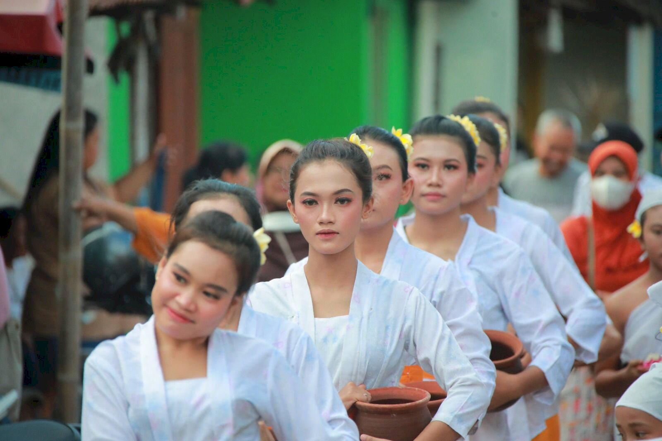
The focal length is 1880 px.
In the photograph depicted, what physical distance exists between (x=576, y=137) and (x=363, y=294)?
1030 centimetres

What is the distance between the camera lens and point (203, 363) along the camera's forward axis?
16.2 feet

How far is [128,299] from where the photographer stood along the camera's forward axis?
36.4 feet

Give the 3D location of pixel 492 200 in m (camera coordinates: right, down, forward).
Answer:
(0.84, -0.11, 9.83)

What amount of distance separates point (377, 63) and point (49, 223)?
35.9 ft

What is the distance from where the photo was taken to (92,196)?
1023 centimetres

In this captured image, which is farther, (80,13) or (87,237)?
(87,237)

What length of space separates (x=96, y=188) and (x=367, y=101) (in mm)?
9381

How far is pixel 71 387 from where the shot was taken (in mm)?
8602

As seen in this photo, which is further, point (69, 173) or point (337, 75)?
point (337, 75)

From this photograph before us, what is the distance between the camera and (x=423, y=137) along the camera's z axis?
813 centimetres

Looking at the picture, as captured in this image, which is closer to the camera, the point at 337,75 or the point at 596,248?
the point at 596,248

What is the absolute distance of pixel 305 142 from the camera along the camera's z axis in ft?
66.1

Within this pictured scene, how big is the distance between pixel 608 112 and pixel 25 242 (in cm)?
2470

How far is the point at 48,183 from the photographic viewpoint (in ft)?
35.4

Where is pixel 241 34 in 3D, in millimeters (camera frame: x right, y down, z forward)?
(-945, -1967, 19875)

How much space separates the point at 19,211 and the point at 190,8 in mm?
6384

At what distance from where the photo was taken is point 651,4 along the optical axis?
30.0 meters

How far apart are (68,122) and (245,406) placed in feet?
12.4

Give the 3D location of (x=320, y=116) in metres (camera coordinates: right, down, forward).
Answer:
(-0.12, -1.10, 20.05)

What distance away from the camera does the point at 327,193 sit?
239 inches

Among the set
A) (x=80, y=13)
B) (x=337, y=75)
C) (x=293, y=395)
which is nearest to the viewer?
(x=293, y=395)

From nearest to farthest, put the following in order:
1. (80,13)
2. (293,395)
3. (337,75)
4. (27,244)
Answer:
(293,395) < (80,13) < (27,244) < (337,75)
